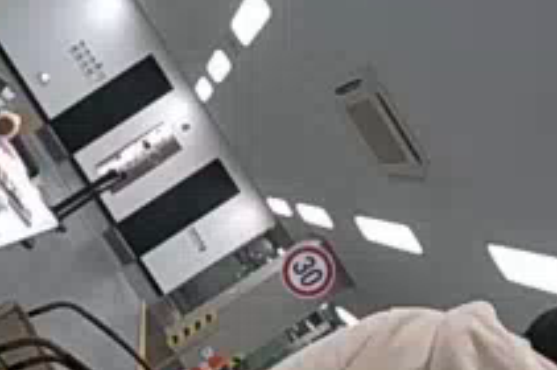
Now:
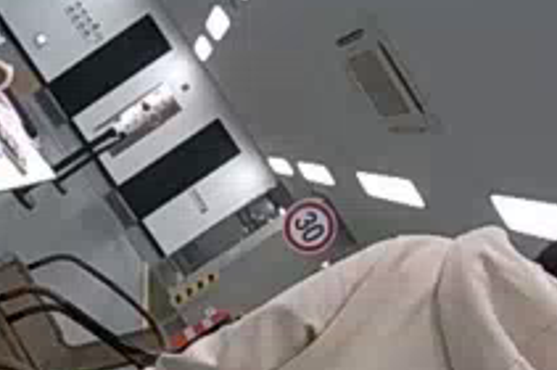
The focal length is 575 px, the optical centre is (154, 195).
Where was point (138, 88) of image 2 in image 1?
[139, 127]
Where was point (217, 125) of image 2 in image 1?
[217, 165]
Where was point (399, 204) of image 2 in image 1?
[398, 249]
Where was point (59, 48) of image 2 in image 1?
[62, 87]
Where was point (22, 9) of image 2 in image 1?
[27, 49]
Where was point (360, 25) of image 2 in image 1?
[358, 75]
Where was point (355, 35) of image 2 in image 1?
[353, 85]
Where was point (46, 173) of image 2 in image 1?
[49, 220]
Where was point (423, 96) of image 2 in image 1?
[421, 147]
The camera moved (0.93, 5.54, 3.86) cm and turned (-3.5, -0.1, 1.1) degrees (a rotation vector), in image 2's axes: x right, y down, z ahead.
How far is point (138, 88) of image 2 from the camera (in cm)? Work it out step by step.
Match in image 1: (139, 127)
Lens distortion: small
Corrected for the turn = (139, 127) rotated by (3.5, 0.1, -1.1) degrees = (138, 91)
Shift in y = 91 - 88 = 3 px, too small to triangulate
Estimated depth ≈ 799.8 cm
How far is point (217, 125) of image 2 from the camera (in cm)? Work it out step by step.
Match in image 1: (217, 165)
Lens distortion: small
Corrected for the turn = (217, 165) rotated by (3.5, 0.1, -1.1) degrees = (217, 128)
Shift in y = 128 - 125 = 3 px, too small to triangulate
Estimated depth ≈ 807.9 cm
